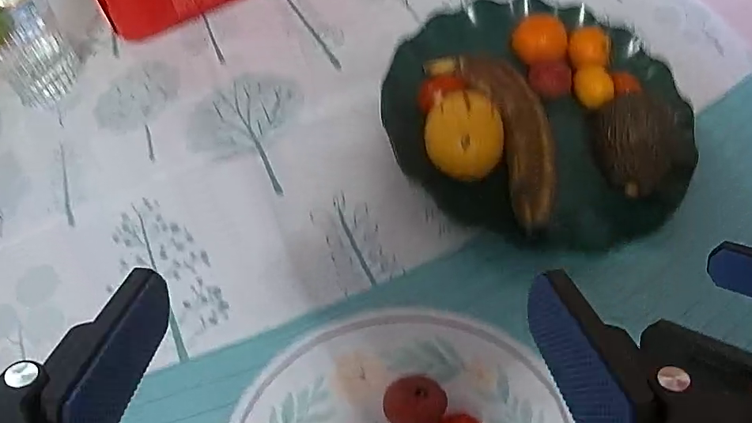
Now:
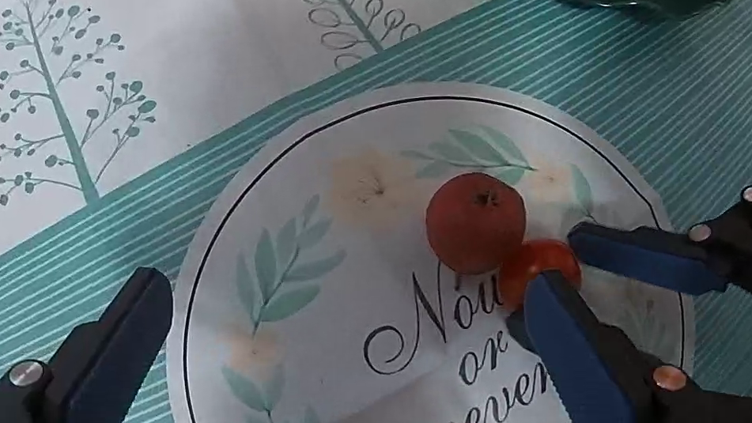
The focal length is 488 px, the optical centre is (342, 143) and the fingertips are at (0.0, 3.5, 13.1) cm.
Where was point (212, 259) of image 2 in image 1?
[256, 406]
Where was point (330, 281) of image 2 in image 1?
out of view
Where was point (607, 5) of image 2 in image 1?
[552, 244]
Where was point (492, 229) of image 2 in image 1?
[424, 409]
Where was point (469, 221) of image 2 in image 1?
[410, 403]
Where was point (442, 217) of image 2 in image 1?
[393, 399]
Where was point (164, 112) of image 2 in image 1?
[234, 311]
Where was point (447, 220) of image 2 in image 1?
[396, 401]
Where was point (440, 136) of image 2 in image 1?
[407, 344]
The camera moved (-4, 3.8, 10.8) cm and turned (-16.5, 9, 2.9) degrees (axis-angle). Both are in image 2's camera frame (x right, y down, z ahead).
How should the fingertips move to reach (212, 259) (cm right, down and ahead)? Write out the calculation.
Match in image 1: (256, 406)
Lens distortion: too large to triangulate
Depth: about 16.4 cm
Right of the camera: about -4.6 cm
Down from the camera: about 4.1 cm
Offset = (right, down, depth) - fingertips = (-4.6, 4.1, 16.4) - (0.0, 3.5, 13.1) = (-4.6, 0.6, 3.3) cm
Between the fingers? no
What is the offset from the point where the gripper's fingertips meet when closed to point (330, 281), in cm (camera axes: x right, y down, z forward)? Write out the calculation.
Match in image 1: out of view, so can't triangulate
Depth: about 16.2 cm
Right of the camera = (x - centre x) * depth / focal length = (330 - 342) * 16.2 / 488 = -0.4 cm
Down from the camera = (y - centre y) * depth / focal length = (281 - 143) * 16.2 / 488 = 4.6 cm
Offset = (right, down, depth) - fingertips = (-0.4, 4.6, 16.2) - (0.0, 3.5, 13.1) = (-0.4, 1.1, 3.1) cm
Between the fingers? no
